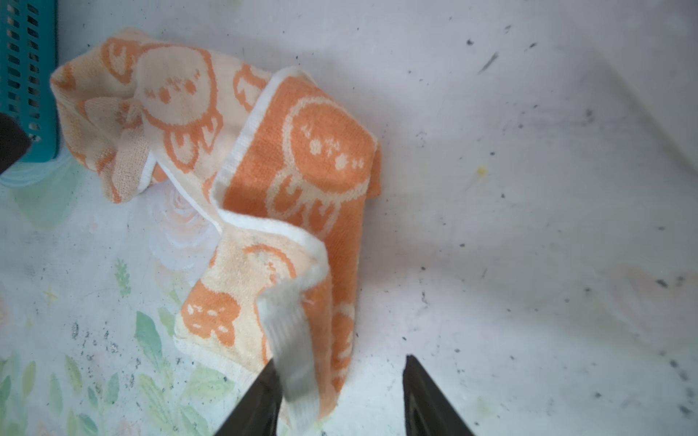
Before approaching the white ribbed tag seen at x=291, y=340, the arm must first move 0.017 meters left and 0.016 meters up.
